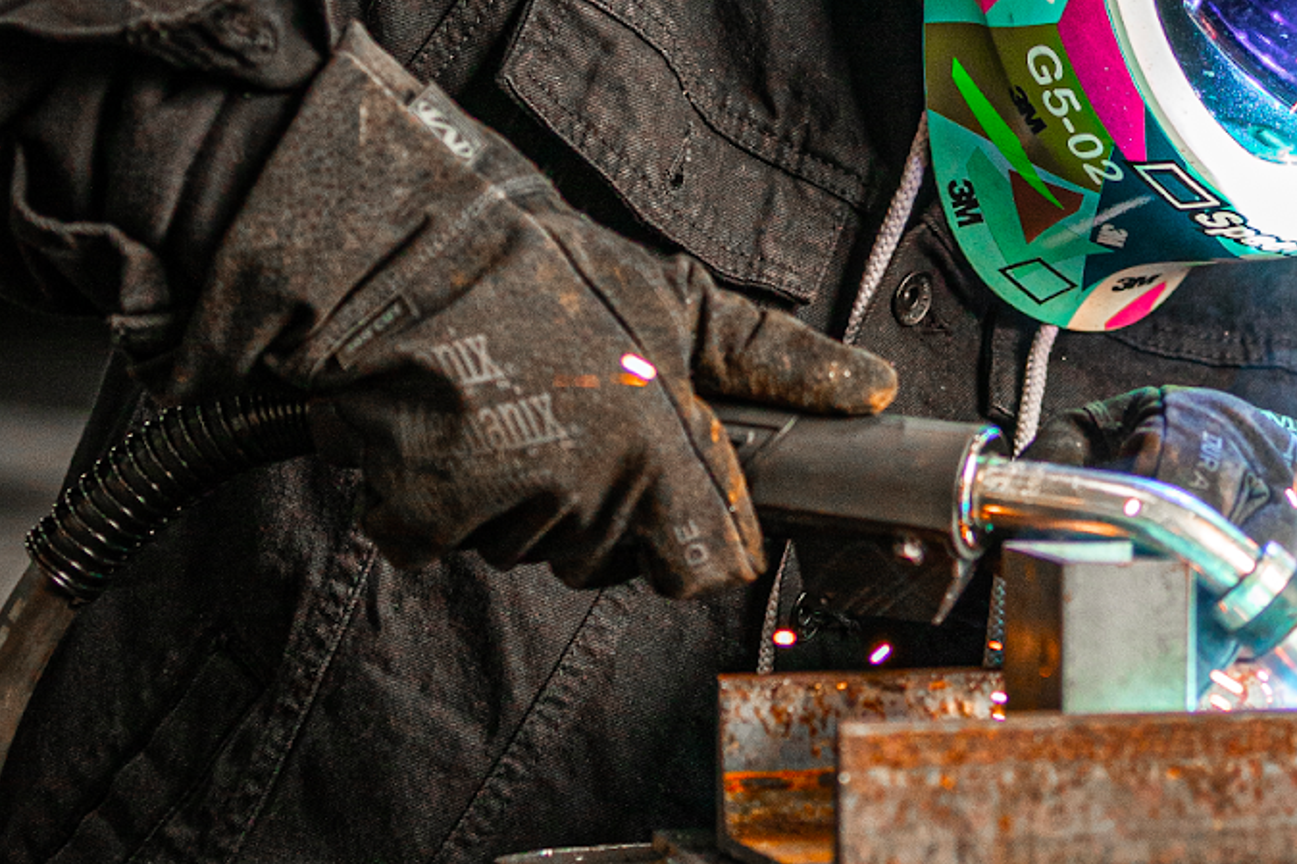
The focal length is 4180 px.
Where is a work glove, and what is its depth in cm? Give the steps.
Position in the image: (493, 347)
Edge pixels: (247, 206), (759, 526)
Apparent span = √((759 - 247)² + (526 - 206)²) = 604 px
Real span ≈ 18.9 cm
Distance from the camera = focal length · real span / apparent span = 4180 · 18.9 / 604 = 130.8 cm
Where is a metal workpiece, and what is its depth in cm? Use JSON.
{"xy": [1145, 782], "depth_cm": 126.3}
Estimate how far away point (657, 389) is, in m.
1.317
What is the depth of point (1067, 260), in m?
1.612
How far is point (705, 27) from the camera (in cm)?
160.3
